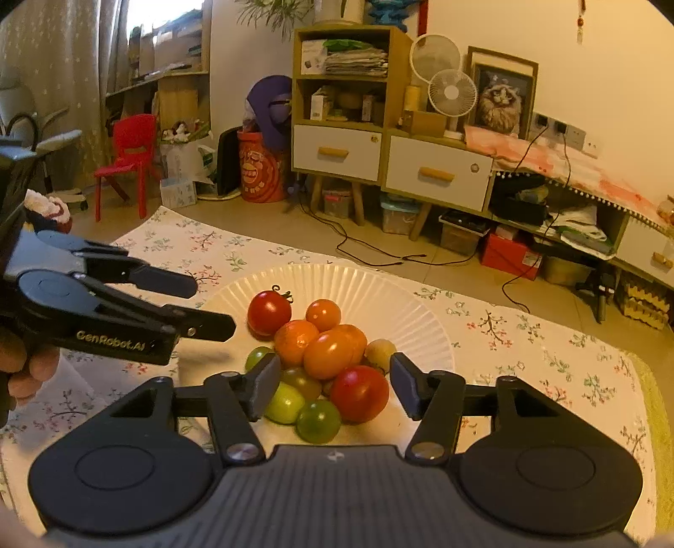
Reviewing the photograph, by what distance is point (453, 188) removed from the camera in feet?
3.215

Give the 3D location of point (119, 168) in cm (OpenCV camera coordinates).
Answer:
(-106.6, -58.9, 120.9)

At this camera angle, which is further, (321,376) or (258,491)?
(321,376)

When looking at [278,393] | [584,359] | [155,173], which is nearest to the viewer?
[278,393]

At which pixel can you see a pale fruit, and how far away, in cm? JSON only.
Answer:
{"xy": [381, 352], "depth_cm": 22.9}

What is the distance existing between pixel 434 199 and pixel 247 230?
0.715 m

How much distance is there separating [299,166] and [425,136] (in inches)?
20.26

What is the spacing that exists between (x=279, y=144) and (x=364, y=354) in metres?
1.237

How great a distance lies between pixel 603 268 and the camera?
82.5cm

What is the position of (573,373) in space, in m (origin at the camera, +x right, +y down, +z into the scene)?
(0.247, 0.089, 0.246)

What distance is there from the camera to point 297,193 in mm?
1344

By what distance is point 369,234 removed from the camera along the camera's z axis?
1198 mm

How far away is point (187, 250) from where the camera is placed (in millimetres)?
409

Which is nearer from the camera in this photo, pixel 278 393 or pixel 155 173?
pixel 278 393

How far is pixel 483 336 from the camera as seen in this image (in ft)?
0.963

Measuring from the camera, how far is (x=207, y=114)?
1.565 m

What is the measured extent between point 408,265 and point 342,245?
25.1 cm

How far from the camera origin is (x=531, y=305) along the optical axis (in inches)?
34.63
